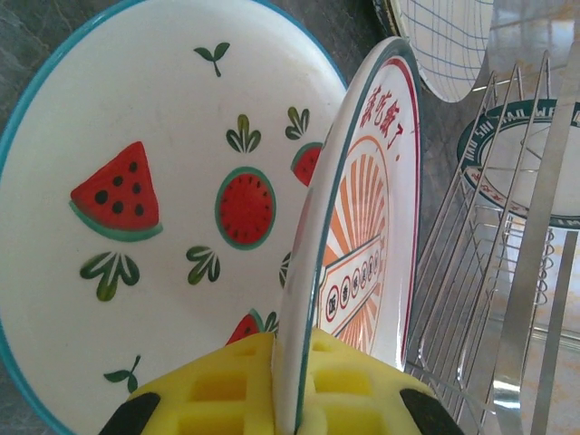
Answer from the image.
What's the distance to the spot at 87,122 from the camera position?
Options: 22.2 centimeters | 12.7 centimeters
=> 12.7 centimeters
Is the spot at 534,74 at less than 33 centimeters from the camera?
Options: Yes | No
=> No
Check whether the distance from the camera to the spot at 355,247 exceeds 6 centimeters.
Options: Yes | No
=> Yes
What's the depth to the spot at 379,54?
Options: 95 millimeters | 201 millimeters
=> 95 millimeters
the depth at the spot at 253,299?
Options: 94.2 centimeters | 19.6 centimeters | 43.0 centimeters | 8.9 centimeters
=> 19.6 centimeters
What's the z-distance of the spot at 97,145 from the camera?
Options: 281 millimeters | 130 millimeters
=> 130 millimeters
